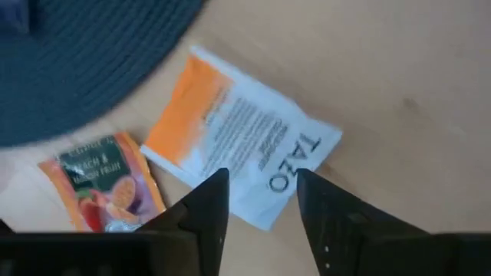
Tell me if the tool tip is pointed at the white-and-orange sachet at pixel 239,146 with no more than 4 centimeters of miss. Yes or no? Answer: Yes
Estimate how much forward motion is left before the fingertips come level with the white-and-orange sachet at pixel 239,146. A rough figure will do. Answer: 2 centimeters
